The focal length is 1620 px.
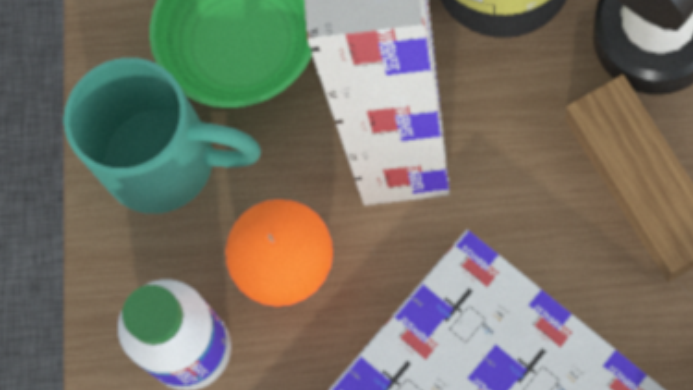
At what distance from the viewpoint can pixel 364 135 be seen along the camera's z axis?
0.851 metres

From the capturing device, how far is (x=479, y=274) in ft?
3.059

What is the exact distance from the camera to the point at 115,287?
0.983m

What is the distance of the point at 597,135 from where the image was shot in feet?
3.116

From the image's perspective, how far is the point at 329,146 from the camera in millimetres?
993

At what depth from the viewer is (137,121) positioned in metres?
1.006

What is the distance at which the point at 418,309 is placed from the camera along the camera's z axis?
931 mm

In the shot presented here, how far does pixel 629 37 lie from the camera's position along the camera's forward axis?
0.956m

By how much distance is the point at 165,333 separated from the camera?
86.3cm
